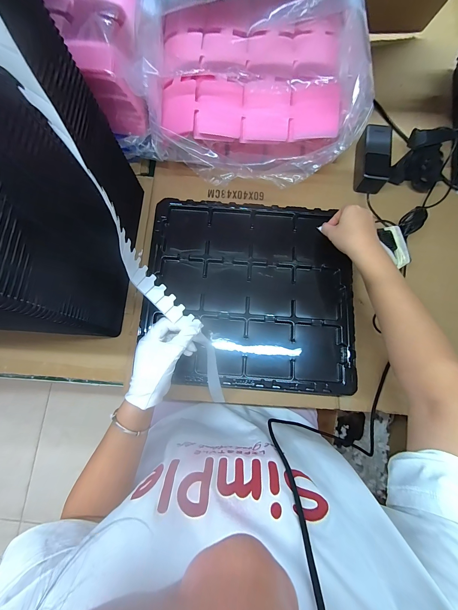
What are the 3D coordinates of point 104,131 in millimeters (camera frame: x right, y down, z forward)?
(-196, -273, 395)

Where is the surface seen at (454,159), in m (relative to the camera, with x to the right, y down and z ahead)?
(0.473, -0.305, 0.526)

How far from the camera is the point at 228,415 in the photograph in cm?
48.6

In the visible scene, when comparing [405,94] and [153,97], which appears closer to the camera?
[153,97]

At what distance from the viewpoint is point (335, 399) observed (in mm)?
454

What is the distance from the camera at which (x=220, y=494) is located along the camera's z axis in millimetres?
262

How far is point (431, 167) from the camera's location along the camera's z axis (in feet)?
1.689

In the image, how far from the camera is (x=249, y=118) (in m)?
0.438

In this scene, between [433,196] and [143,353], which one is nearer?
[143,353]

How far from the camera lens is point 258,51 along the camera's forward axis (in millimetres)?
441

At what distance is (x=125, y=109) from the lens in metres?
0.434

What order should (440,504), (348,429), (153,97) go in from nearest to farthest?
(440,504) → (153,97) → (348,429)

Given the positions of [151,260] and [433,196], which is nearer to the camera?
[151,260]

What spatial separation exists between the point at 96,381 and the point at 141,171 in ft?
1.534

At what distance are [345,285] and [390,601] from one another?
376 mm

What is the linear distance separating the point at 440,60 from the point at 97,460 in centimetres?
107.0

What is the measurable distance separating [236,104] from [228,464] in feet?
1.824

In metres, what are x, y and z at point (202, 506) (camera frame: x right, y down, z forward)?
(-0.027, 0.205, 0.255)

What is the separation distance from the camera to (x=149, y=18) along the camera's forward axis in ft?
1.280

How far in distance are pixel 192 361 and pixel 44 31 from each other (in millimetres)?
441

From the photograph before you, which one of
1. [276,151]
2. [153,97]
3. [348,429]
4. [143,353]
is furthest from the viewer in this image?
[348,429]

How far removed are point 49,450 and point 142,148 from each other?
1.272 metres

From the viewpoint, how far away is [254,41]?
1.448 feet
